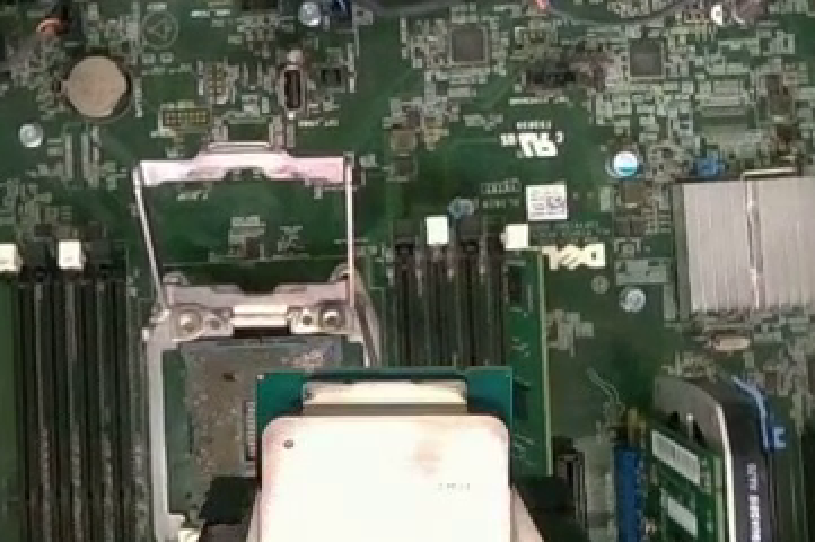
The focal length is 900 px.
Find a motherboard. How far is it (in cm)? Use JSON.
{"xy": [651, 215], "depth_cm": 29.1}
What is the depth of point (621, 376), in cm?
28.9
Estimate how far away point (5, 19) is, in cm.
29.9
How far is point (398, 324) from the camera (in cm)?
28.7
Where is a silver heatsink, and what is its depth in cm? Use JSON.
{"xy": [752, 235], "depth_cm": 28.1}
